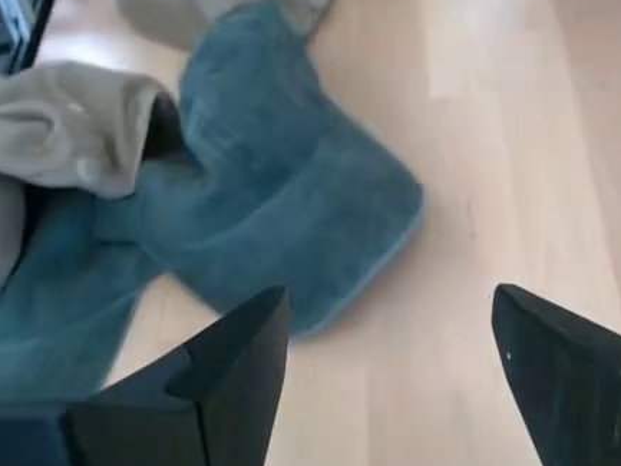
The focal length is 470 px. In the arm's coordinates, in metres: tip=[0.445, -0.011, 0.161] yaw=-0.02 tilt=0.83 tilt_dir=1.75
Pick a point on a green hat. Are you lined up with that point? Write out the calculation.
Green hat: at (271, 192)
Spot straight below the gripper: (424, 397)
Error right in the image ≈ -0.077 m
Error up in the image ≈ 0.111 m
Image right, in the arm's axes = (cos(yaw), sin(yaw)) = (cos(-0.02), sin(-0.02)) = (1.000, -0.020)
Image up, in the arm's axes = (-sin(yaw), cos(yaw)) = (0.020, 1.000)
Move = error right × image right + error up × image up = -0.077 × (1.000, -0.020) + 0.111 × (0.020, 1.000) = (-0.075, 0.113) m
Goal = tip + move = (0.445, -0.011) + (-0.075, 0.113) = (0.370, 0.102) m
Distance to move = √((-0.075)² + 0.113²) = 0.136 m
Lined up (within 0.02 m)? 0.136 ≥ 0.02, so no
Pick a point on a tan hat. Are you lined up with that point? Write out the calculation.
Tan hat: at (42, 136)
Spot straight below the gripper: (424, 397)
Error right in the image ≈ -0.206 m
Error up in the image ≈ 0.140 m
Image right, in the arm's axes = (cos(yaw), sin(yaw)) = (cos(-0.02), sin(-0.02)) = (1.000, -0.020)
Image up, in the arm's axes = (-sin(yaw), cos(yaw)) = (0.020, 1.000)
Move = error right × image right + error up × image up = -0.206 × (1.000, -0.020) + 0.140 × (0.020, 1.000) = (-0.203, 0.144) m
Goal = tip + move = (0.445, -0.011) + (-0.203, 0.144) = (0.242, 0.133) m
Distance to move = √((-0.203)² + 0.144²) = 0.249 m
Lined up (within 0.02 m)? 0.249 ≥ 0.02, so no
